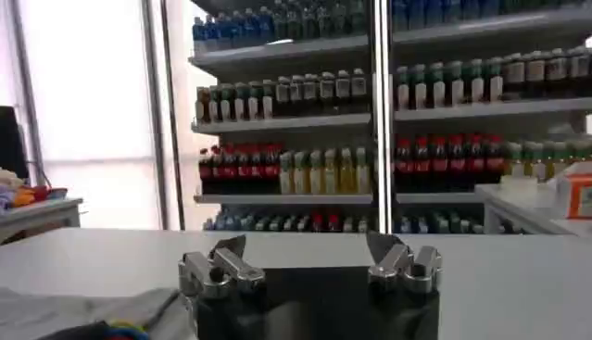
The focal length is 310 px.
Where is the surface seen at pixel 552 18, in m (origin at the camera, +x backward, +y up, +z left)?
(-1.180, 0.585, -0.997)

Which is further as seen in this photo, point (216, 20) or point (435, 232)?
point (216, 20)

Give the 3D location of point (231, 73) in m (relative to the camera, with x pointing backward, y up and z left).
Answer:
(-1.743, 0.542, 0.365)

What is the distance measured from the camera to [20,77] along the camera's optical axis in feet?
8.367

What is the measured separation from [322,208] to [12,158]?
1.436 meters

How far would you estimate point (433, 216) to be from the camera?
1.393 metres

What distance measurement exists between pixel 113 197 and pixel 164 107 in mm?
886

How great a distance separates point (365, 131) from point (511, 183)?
0.825m

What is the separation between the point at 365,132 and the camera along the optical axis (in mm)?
1698

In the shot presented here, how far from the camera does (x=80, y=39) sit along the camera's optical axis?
2.406m

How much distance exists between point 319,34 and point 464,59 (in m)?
0.719

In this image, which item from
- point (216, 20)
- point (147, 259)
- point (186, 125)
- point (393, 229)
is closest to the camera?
point (147, 259)

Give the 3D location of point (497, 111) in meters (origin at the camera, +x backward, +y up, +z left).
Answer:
(-1.202, 0.231, -0.799)

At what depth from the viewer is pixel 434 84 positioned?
1.298 meters

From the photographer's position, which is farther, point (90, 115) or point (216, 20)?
point (90, 115)

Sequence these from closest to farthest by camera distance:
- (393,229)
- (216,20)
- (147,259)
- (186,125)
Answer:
(147,259)
(393,229)
(216,20)
(186,125)

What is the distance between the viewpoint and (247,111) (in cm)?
153.1

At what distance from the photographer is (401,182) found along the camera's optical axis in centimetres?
134.8

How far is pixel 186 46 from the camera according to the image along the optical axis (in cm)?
217.2

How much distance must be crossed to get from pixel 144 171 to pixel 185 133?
490 mm

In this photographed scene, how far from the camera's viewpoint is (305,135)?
1765 mm

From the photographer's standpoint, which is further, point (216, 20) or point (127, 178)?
point (127, 178)

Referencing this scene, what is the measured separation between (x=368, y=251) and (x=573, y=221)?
0.486 meters
